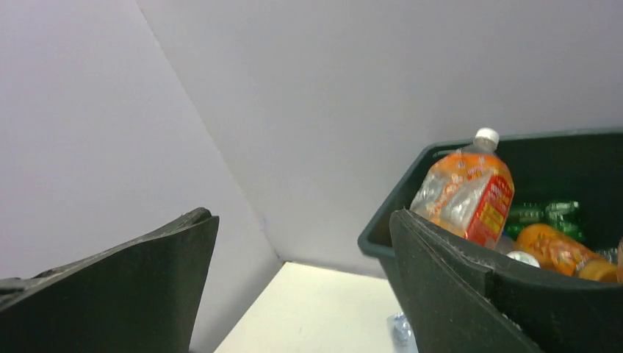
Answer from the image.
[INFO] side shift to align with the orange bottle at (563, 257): right 289 millimeters
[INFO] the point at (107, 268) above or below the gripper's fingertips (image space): below
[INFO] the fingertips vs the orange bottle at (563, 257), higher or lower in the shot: higher
